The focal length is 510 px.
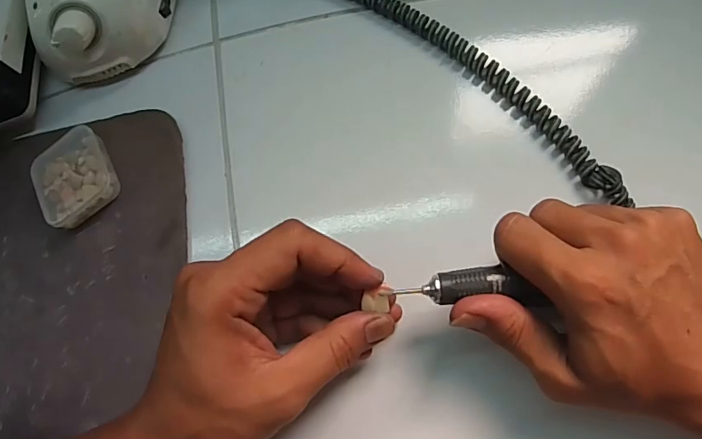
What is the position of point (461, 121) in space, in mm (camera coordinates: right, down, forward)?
(66, -59, 300)

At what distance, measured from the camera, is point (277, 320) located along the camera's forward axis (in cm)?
26.3

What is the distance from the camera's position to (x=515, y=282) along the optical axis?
0.236 m

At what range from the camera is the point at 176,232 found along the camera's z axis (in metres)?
0.301

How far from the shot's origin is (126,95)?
0.326m

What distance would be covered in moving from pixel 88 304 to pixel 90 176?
0.084 meters

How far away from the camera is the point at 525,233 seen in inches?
8.93

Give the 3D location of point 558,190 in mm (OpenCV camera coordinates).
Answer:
(123, -17, 286)

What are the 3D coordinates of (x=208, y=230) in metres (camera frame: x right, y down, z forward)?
(-0.086, 0.007, 0.300)

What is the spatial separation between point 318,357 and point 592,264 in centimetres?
13.0

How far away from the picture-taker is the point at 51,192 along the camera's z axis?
30.2 centimetres

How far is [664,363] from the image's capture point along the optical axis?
193mm

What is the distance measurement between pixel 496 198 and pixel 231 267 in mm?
160

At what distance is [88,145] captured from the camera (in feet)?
1.010

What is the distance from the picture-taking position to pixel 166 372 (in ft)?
0.726

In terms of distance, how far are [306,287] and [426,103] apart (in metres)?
0.134

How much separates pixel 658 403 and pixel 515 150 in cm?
16.6
